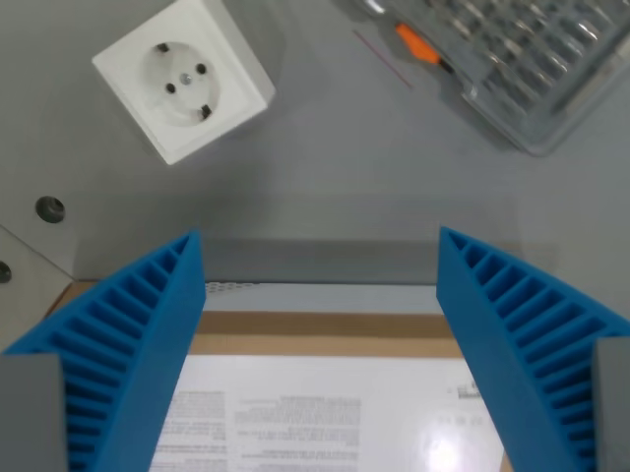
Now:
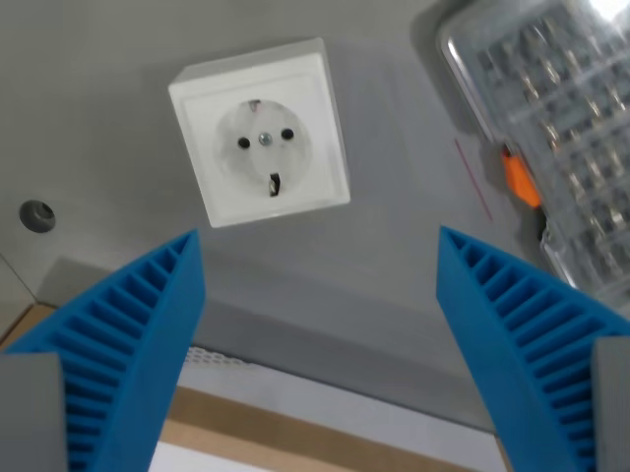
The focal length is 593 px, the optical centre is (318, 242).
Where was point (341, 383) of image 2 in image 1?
[342, 277]
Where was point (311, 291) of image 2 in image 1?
[286, 204]
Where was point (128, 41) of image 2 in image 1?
[64, 42]
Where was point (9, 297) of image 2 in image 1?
[54, 284]
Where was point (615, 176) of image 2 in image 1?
[496, 8]
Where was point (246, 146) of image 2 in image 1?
[173, 90]
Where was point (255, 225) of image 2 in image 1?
[219, 162]
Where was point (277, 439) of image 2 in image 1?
[287, 328]
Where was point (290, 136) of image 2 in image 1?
[204, 69]
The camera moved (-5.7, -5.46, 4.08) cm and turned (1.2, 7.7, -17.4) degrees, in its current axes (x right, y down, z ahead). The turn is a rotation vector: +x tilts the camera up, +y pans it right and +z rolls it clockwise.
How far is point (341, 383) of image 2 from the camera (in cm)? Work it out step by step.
Match in image 1: (342, 277)
Lens distortion: small
Corrected for the turn = (342, 277) rotated by (-1.2, -7.7, 17.4) degrees = (250, 283)
Parallax in y = 283 − 383 = -100 px
Pixels from centre = 283 − 242 = 41 px
Depth = (focal length × move down − pixels from centre × move ahead) ÷ parallax = (593 × (-5.46) − 41 × 4.08) ÷ (-100) = (-3237.78 − 167.28) ÷ (-100) = -3405.06 ÷ (-100) = 34.1 cm
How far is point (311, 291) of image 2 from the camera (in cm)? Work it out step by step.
Match in image 1: (286, 204)
Lens distortion: small
Corrected for the turn = (286, 204) rotated by (-1.2, -7.7, 17.4) degrees = (218, 196)
Parallax in y = 196 − 291 = -95 px
Pixels from centre = 196 − 242 = -46 px
Depth = (focal length × move down − pixels from centre × move ahead) ÷ parallax = (593 × (-5.46) − (-46) × 4.08) ÷ (-95) = (-3237.78 − (-187.68)) ÷ (-95) = -3050.1 ÷ (-95) = 32.1 cm
